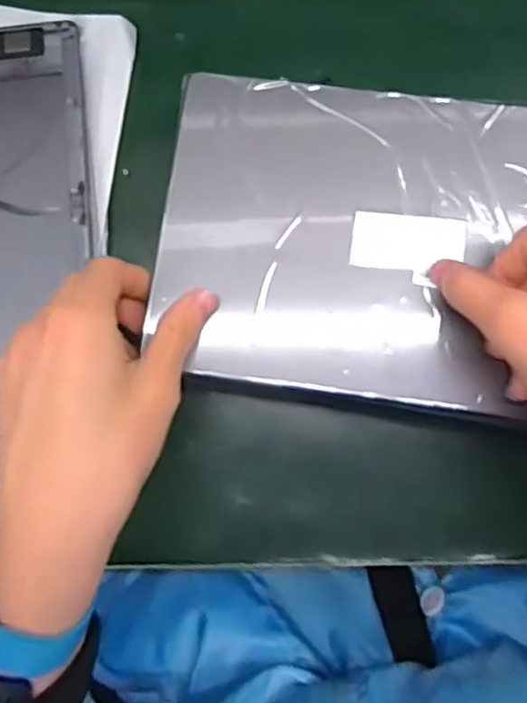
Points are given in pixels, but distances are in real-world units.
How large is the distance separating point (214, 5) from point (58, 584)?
35.2cm

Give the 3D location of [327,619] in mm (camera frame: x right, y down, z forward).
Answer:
(43, 172, 511)

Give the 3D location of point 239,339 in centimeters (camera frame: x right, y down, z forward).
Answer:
(-1.2, -1.0, 35.0)

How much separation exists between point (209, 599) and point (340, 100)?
339mm

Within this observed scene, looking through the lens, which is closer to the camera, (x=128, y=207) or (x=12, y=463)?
(x=12, y=463)

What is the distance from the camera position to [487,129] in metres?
0.355

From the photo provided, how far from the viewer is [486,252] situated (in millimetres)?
350

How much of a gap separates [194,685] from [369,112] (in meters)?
0.366

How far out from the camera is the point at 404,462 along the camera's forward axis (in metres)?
0.411

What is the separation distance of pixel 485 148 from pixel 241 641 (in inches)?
13.63

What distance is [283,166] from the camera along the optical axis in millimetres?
356

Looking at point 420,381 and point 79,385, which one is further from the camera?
point 420,381

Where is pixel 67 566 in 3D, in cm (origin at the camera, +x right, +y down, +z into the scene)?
(-7.7, 7.9, 29.0)

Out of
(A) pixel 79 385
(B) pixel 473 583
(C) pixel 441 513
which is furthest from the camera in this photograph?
(B) pixel 473 583

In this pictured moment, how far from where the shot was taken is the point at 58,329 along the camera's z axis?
290 mm

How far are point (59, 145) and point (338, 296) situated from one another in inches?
7.88

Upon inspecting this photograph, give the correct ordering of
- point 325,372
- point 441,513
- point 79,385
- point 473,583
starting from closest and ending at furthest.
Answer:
1. point 79,385
2. point 325,372
3. point 441,513
4. point 473,583

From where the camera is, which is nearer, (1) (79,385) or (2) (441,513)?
(1) (79,385)

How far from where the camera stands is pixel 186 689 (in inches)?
18.93

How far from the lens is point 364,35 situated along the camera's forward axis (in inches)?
16.86

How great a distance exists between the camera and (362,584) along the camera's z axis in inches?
19.59

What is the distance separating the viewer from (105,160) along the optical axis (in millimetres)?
403

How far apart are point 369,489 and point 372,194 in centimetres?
16.4
